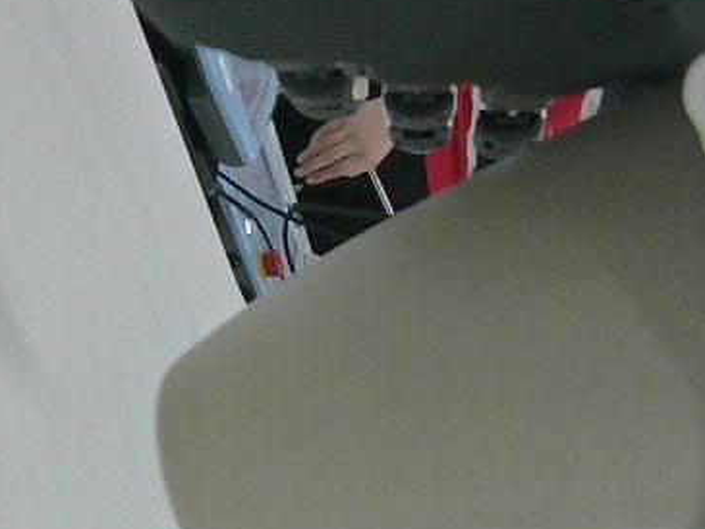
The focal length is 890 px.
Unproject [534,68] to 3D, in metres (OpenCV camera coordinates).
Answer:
(0.019, -0.020, 0.092)

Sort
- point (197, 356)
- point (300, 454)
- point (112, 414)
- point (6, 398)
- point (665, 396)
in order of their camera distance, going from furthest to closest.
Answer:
point (112, 414) → point (6, 398) → point (197, 356) → point (300, 454) → point (665, 396)

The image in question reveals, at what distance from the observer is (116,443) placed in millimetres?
405

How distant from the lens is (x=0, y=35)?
37.4cm

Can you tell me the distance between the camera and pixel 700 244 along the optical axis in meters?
0.107

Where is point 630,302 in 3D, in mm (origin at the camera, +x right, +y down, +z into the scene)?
(35, 5, 109)

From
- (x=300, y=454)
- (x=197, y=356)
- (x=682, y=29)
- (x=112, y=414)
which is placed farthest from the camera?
(x=112, y=414)

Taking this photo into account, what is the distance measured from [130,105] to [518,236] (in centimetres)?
42.3

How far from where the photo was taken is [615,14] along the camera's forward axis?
82 mm

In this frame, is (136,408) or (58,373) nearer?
(58,373)

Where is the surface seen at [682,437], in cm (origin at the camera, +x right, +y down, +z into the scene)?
(4.1, 2.1, 10.7)

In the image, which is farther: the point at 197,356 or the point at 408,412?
the point at 197,356

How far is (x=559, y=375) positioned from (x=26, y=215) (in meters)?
0.299

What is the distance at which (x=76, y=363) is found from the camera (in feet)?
1.249

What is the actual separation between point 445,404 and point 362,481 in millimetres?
17

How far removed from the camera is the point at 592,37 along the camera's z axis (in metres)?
0.086

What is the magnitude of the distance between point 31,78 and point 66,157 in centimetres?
3.7

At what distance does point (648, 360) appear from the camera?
108mm

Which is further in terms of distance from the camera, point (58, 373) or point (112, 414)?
point (112, 414)

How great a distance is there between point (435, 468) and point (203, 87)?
22.00 inches

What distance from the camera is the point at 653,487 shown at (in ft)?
0.361

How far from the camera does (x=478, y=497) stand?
0.389ft

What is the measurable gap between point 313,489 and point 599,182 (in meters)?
0.059
